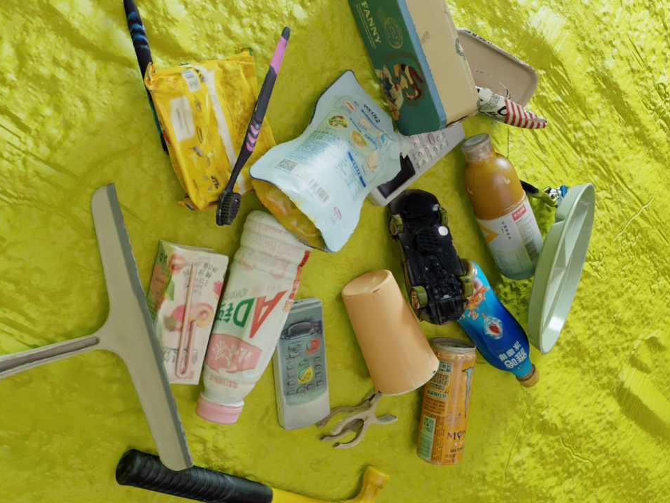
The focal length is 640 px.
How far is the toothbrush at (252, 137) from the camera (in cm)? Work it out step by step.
Edges: (283, 29), (224, 225)
Real size across the view ~ 18.0 cm
Size in pixels = sqrt((283 - 224)**2 + (225 - 29)**2) = 205 px
Depth = focal length * real size / size in pixels = 640 * 18.0 / 205 = 56.2 cm
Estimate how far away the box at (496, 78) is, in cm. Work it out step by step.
Edges: (458, 28), (545, 126)
Real size across the view ~ 15.3 cm
Size in pixels = sqrt((545 - 458)**2 + (126 - 28)**2) = 131 px
Depth = focal length * real size / size in pixels = 640 * 15.3 / 131 = 74.7 cm
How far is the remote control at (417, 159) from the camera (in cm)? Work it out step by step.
Edges: (370, 200), (461, 123)
Real size across the view ~ 13.4 cm
Size in pixels = sqrt((461 - 370)**2 + (200 - 123)**2) = 119 px
Depth = focal length * real size / size in pixels = 640 * 13.4 / 119 = 72.1 cm
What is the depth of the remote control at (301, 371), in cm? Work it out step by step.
Edges: (295, 300), (305, 426)
Real size across the view ~ 13.2 cm
Size in pixels = sqrt((305 - 295)**2 + (426 - 300)**2) = 126 px
Depth = focal length * real size / size in pixels = 640 * 13.2 / 126 = 67.0 cm
